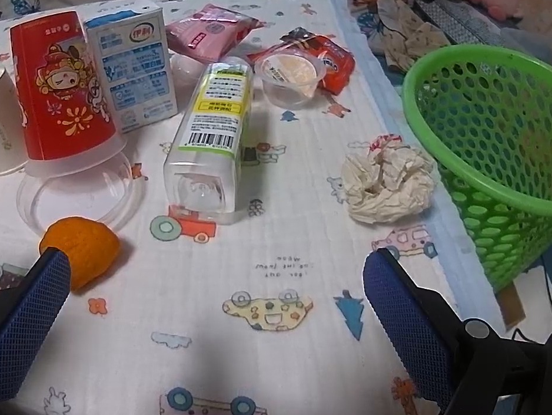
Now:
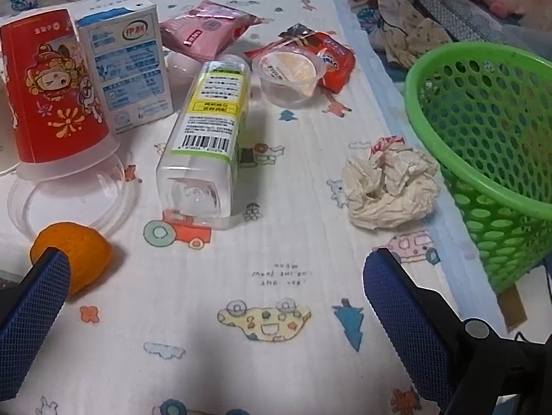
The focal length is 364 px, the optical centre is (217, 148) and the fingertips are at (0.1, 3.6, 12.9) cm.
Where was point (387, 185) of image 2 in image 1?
[385, 181]
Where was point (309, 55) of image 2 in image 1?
[310, 57]
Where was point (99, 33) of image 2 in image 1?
[107, 35]
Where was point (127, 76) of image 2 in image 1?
[133, 77]
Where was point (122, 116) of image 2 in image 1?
[128, 116]
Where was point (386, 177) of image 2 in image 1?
[384, 173]
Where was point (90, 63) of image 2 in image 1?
[98, 64]
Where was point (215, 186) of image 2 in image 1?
[221, 181]
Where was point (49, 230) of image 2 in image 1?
[59, 224]
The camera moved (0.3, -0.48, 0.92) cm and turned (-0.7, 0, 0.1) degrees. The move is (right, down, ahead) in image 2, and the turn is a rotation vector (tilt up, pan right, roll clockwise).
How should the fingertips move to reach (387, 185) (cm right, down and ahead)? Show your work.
In image 1: (385, 181)
Lens distortion: too large to triangulate
Estimated depth ≈ 20.9 cm
Right of the camera ≈ 10.6 cm
Down from the camera ≈ 2.3 cm
Offset = (right, down, depth) − fingertips = (10.6, 2.3, 20.9) − (0.1, 3.6, 12.9) = (10.5, -1.3, 8.0) cm
Between the fingers? no
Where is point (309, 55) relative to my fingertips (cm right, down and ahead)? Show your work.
In image 1: (310, 57)
Lens distortion: small
Without the rotation = (310, 57) rotated by (0.7, 0, -0.1) degrees = (310, 52)
Parallax in y = 52 − 55 = -3 px, too small to triangulate
Estimated depth ≈ 33.8 cm
Right of the camera ≈ 9.0 cm
Down from the camera ≈ -9.1 cm
Offset = (right, down, depth) − fingertips = (9.0, -9.1, 33.8) − (0.1, 3.6, 12.9) = (8.9, -12.7, 20.9) cm
Between the fingers? no
